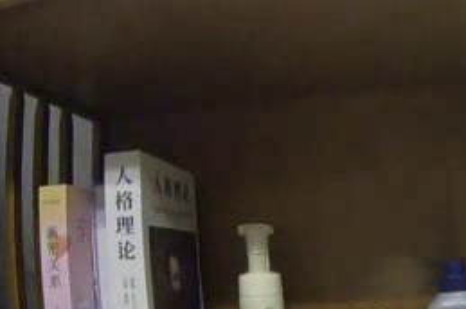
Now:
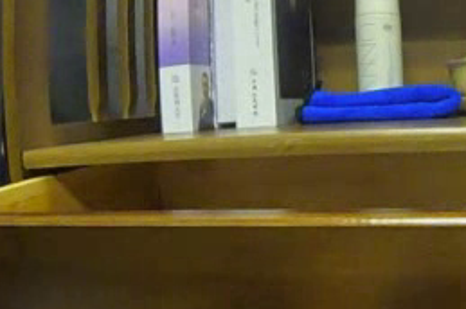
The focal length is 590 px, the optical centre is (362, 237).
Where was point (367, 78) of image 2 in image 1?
out of view
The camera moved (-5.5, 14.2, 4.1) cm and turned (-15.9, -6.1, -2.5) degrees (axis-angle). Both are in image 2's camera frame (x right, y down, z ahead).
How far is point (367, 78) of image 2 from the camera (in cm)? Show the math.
In image 1: out of view, so can't triangulate
Estimated depth ≈ 53.5 cm
